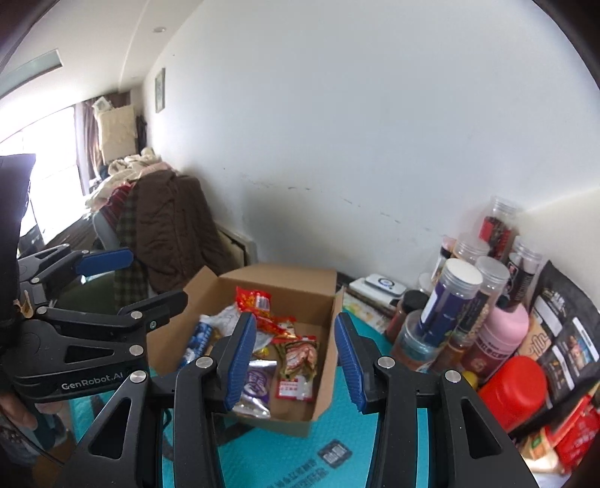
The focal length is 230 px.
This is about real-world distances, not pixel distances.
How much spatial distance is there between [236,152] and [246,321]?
2.773 ft

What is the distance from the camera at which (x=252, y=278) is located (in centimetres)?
44.7

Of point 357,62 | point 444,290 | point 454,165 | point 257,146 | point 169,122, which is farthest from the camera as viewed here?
point 169,122

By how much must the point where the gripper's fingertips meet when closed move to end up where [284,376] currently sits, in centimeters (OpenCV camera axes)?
(-1.7, 13.3, 16.5)

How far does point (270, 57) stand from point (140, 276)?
0.834m

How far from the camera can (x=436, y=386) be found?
0.212 ft

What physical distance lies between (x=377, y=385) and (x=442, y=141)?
0.437 m

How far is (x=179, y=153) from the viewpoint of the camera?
1.275 meters

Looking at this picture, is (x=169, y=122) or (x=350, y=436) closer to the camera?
(x=350, y=436)

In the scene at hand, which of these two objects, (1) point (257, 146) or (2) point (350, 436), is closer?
(2) point (350, 436)

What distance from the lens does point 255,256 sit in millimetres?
969

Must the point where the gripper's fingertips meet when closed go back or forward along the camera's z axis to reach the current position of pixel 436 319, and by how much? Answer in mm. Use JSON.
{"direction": "forward", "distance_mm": 120}

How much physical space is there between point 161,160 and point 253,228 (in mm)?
1481

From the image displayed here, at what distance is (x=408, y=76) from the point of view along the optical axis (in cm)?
30.8

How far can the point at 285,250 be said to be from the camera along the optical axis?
2.624 feet

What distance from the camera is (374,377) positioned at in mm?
73

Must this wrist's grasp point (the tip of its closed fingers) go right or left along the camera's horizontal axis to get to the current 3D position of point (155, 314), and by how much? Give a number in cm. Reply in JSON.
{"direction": "left", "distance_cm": 8.3}

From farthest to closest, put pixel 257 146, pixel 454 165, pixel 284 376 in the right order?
pixel 257 146 → pixel 454 165 → pixel 284 376

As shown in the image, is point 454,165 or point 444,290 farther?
point 454,165

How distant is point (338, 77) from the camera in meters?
0.415

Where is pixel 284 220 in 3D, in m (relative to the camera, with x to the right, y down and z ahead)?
(-0.040, -0.116, 0.749)

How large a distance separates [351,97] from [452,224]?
34.7 centimetres

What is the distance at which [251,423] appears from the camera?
25.1 centimetres

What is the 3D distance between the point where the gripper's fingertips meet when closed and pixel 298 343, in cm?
24.1

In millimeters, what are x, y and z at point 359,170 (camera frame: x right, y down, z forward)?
(144, -196, 489)

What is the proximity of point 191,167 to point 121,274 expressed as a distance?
2.652 feet

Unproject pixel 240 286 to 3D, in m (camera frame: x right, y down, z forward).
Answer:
(-0.107, 0.058, 0.433)
